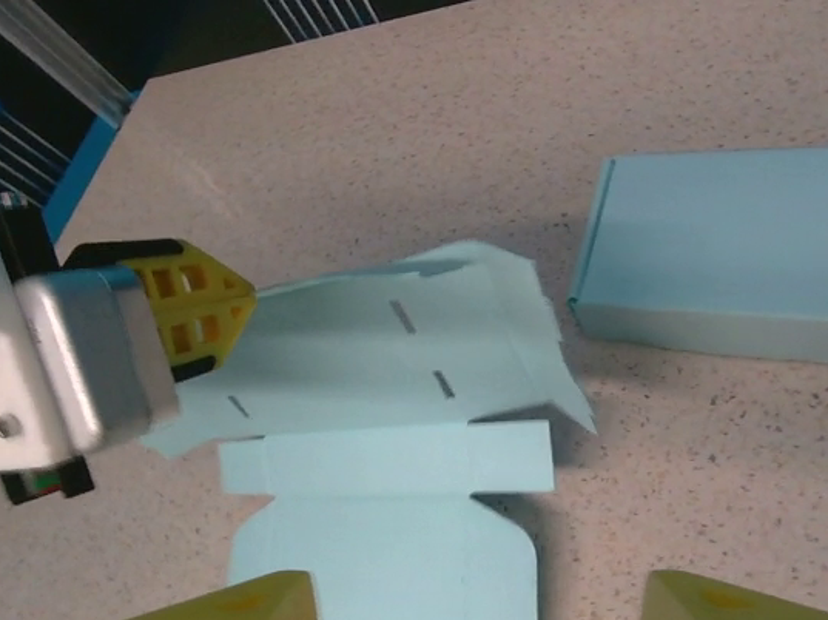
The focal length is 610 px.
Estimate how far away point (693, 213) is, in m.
0.323
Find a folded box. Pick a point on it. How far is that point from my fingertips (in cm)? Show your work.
Where the fingertips would meet: at (478, 600), depth ≈ 9.3 cm
Folded box: at (745, 255), depth ≈ 30.1 cm
Forward = object depth − fingertip depth = 30.1 − 9.3 = 20.8 cm
Right of the fingertips ≈ 13.7 cm
Down from the fingertips ≈ -9.5 cm
Straight-line distance = √(forward² + right² + down²) = √(20.8² + 13.7² + (-9.5)²) = 26.7 cm
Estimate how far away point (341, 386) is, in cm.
32.3
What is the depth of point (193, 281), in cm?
22.8
